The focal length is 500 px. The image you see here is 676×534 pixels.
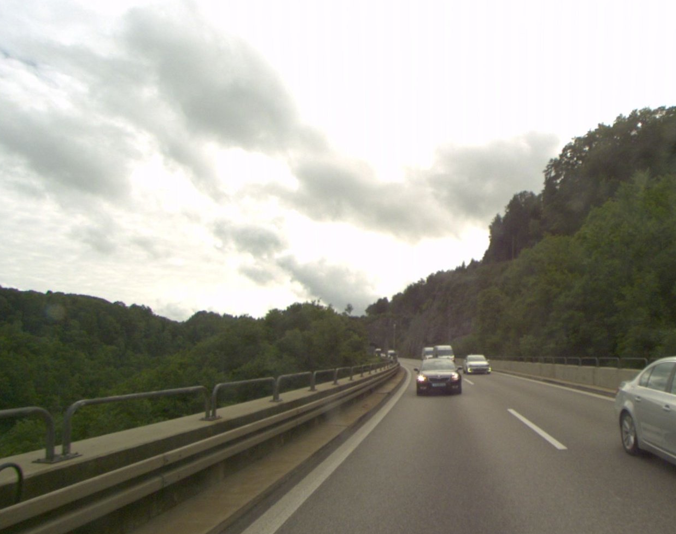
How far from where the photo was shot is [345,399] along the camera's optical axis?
12.4 meters

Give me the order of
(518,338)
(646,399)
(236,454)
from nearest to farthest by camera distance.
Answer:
(236,454), (646,399), (518,338)

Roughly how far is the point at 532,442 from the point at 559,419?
292cm

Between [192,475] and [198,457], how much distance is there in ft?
0.63

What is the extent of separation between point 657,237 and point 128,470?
32738 millimetres

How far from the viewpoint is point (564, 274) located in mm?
45967

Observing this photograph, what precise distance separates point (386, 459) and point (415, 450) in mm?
890

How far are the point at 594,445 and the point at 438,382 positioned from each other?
1082 centimetres

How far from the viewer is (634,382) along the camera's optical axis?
6440 millimetres

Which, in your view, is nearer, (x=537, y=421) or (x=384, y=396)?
(x=537, y=421)

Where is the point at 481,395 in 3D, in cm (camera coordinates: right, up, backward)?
(537, -480, -1772)

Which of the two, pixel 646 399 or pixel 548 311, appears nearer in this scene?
pixel 646 399

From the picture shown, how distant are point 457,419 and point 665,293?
21.9m

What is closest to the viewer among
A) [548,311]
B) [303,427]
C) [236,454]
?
[236,454]

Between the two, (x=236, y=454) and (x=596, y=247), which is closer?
(x=236, y=454)

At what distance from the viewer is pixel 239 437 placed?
21.2 feet

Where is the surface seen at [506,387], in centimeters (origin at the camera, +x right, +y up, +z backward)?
(783, -550, -2176)

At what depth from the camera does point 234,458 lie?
19.8 feet

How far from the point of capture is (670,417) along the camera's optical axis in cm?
512

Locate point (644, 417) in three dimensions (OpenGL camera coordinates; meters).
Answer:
(4.01, -1.92, -5.66)

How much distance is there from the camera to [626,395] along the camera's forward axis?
6.19m

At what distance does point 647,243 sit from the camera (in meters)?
30.1

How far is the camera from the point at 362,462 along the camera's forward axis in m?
7.65
